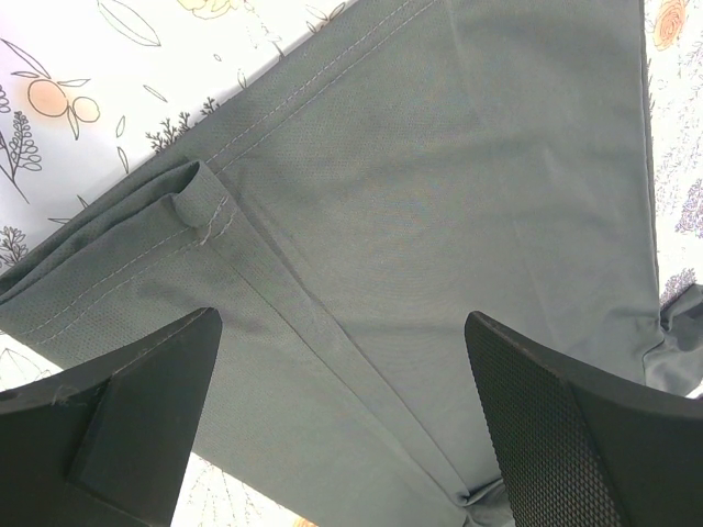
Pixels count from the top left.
How far is the surface at <42, 430> from the surface at <316, 183>? (Unit: inches)
Answer: 5.9 inches.
Estimate depth: the surface at <42, 430>. (Unit: inches)
Answer: 2.5 inches.
The surface at <21, 166> closer than the surface at <622, 142>? (Y/N)
Answer: Y.
How far into the scene is the surface at <132, 80>, counting from the camera? (Unit: inches)
Answer: 5.8 inches.
Say which is more distant from the camera: the surface at <316, 183> or the surface at <173, 351>.
Answer: The surface at <316, 183>.
Report the depth value at the surface at <81, 226>. (Unit: inches)
Answer: 6.3 inches.
